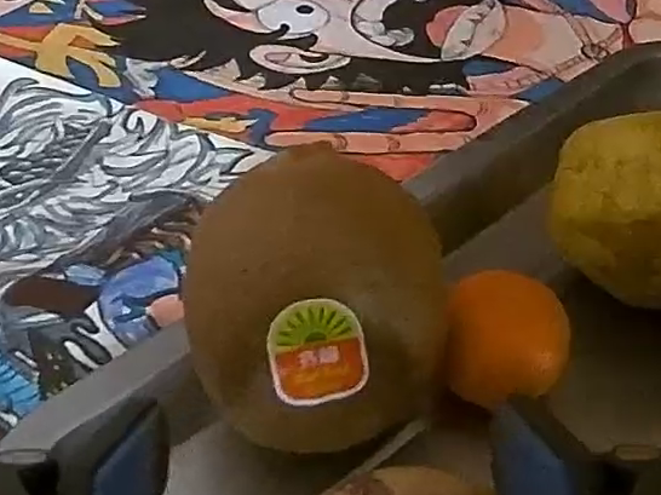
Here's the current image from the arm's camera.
How far away does the small orange @ (506, 344) sit from the point where this was shot? I need it in mm. -> 195 millimetres
How far away does the kiwi @ (311, 289) sit from the point where this was shot? I need it in mm. -> 164 millimetres
How wide is the kiwi @ (311, 289) from the gripper's point of view? I need it in mm. -> 52 millimetres
Could you work out the distance between the small orange @ (506, 344) and the kiwi @ (311, 289)? I need it in mm. -> 55 millimetres
